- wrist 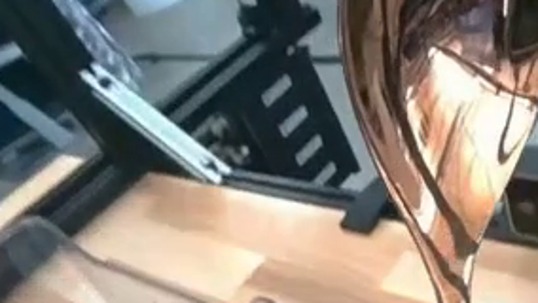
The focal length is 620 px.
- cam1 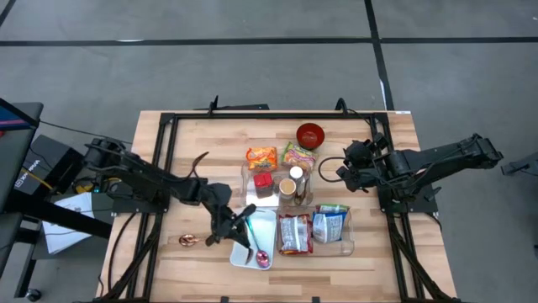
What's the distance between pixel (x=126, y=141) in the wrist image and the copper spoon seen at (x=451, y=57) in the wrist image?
537 mm.
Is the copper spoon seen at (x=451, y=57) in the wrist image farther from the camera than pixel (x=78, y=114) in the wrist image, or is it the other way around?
Pixel (x=78, y=114) in the wrist image.
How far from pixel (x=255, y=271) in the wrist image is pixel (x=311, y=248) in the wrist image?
43 mm.
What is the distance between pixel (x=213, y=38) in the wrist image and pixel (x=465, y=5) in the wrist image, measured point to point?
3560 mm.
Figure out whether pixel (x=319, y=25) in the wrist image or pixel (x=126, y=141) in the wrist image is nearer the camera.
Pixel (x=126, y=141) in the wrist image.
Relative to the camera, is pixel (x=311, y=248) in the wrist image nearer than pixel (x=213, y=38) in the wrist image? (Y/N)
Y.
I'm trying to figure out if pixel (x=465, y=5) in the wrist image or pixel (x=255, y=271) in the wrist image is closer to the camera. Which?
Pixel (x=465, y=5) in the wrist image.
